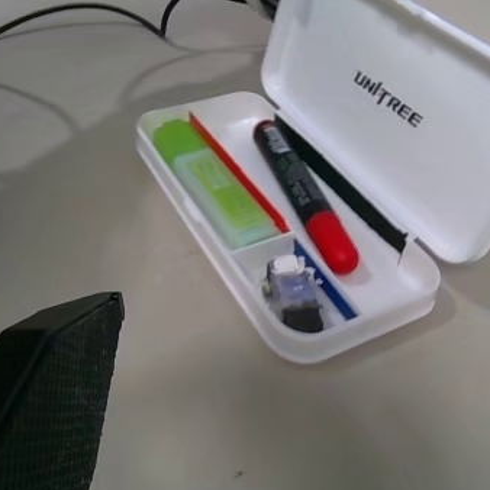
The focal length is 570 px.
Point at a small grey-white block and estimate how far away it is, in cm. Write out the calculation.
Location: (296, 289)
Edge pixels: (269, 303), (316, 289)
Size in the image = sqrt((316 - 269)^2 + (303 - 289)^2) = 49 px
Real size: about 2.3 cm
Depth = focal length * real size / size in the image = 570 * 2.3 / 49 = 26.8 cm
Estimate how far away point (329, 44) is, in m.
0.348
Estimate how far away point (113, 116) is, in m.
0.391
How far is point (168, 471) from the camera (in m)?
0.206
